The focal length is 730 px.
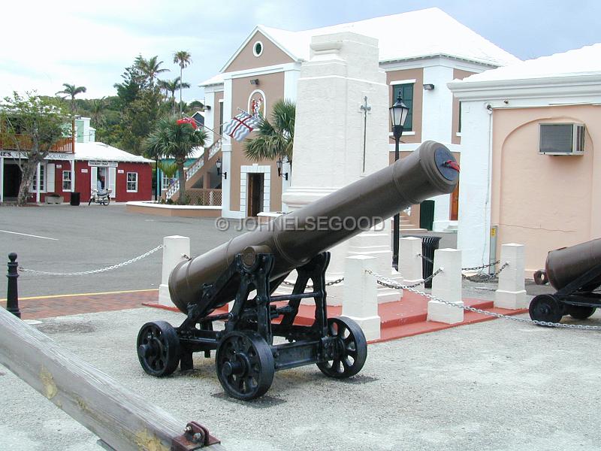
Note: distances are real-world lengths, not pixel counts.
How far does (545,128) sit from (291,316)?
931 centimetres

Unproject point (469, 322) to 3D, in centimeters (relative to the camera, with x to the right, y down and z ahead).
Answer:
(230, 133, 992)

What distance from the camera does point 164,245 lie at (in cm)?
1070

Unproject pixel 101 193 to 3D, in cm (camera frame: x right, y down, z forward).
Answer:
(-1254, -201, 4584)

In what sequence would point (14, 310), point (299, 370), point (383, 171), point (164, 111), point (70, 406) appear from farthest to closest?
point (164, 111), point (14, 310), point (299, 370), point (383, 171), point (70, 406)

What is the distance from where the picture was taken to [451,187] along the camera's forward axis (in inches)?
208

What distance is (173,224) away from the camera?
99.1ft

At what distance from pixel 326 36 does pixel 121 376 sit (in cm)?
603

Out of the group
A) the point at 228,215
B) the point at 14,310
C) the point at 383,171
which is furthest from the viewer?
the point at 228,215

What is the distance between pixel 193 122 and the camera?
120 ft

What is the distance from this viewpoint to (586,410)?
6.02m

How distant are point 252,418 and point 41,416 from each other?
1.60 metres

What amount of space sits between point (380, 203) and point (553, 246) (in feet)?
33.1

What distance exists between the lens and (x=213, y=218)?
35.9m

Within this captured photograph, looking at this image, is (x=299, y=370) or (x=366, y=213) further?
(x=299, y=370)

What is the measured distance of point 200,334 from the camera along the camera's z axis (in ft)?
21.9

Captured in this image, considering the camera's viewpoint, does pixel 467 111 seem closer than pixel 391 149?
Yes

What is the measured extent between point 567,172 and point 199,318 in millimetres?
10166

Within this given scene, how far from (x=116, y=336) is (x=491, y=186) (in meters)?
9.49

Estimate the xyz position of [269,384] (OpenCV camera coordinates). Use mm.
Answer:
(-250, 1274, 5824)

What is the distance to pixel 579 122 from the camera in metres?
14.3

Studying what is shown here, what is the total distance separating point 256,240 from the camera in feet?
20.5

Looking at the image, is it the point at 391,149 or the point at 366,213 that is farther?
the point at 391,149
